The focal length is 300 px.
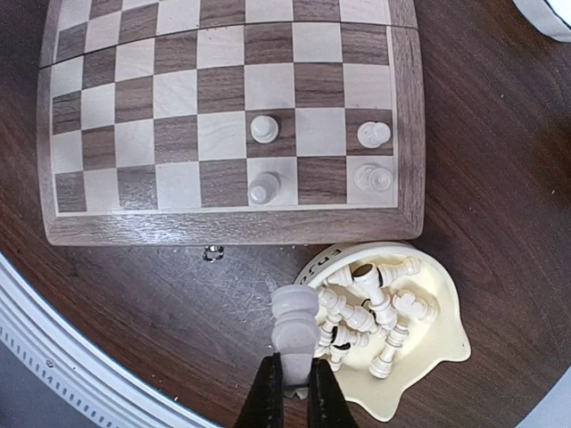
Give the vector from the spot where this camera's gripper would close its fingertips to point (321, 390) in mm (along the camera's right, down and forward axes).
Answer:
(7, -6, -20)

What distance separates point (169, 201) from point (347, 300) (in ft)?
0.461

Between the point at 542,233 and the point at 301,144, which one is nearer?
the point at 301,144

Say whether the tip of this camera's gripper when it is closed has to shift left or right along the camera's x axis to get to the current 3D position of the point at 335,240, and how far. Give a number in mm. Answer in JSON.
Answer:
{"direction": "right", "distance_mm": 28}

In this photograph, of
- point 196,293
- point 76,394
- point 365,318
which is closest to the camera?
point 365,318

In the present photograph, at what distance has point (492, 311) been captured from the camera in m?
0.230

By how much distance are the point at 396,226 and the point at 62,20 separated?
11.86 inches

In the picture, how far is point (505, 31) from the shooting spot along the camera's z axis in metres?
0.187

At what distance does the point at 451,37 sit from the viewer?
0.190 meters

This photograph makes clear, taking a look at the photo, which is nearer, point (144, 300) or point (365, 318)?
point (365, 318)

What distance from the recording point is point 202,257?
0.715ft

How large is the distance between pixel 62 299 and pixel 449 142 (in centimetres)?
36.7

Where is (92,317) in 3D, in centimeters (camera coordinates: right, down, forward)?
(-18.3, 9.9, 22.9)

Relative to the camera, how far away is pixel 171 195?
18.6 centimetres

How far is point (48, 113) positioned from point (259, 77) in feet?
0.547

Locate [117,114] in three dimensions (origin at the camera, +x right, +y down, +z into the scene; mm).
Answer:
(-117, -66, 176)

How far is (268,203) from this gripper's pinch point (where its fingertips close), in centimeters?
11.3

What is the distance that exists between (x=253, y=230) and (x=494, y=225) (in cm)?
19.8

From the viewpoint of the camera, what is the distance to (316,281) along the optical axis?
18.1 cm

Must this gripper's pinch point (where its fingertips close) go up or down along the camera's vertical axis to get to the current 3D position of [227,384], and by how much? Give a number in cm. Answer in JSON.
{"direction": "down", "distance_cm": 10.2}

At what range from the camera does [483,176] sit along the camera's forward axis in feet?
0.686

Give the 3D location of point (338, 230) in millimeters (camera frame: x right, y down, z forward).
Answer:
(31, 12, 190)

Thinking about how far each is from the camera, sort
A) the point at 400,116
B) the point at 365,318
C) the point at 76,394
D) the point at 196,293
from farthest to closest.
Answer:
the point at 76,394 > the point at 196,293 > the point at 365,318 > the point at 400,116

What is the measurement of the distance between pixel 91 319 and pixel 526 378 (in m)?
0.484

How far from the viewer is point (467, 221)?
215mm

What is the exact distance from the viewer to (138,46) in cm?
16.7
